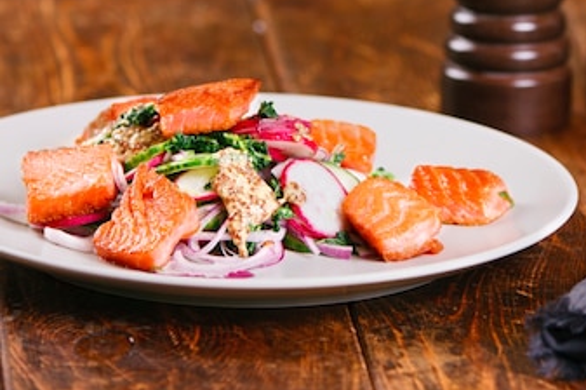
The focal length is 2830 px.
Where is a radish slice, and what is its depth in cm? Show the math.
Position in the image: (313, 197)
Edge pixels: (294, 159), (332, 235)
Apparent size = √((332 - 294)² + (235 - 159)²) = 85 px
True size ≈ 3.0 cm
Depth = focal length × true size / apparent size = 2830 × 3.0 / 85 = 99.9 cm
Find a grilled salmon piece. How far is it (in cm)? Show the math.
Position in the image: (146, 223)
Edge pixels: (113, 262), (179, 188)
Apparent size = √((179 - 113)² + (262 - 188)²) = 99 px
True size ≈ 3.4 cm
Depth = focal length × true size / apparent size = 2830 × 3.4 / 99 = 97.2 cm
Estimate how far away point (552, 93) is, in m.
1.182
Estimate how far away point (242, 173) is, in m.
0.997
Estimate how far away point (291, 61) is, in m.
1.300
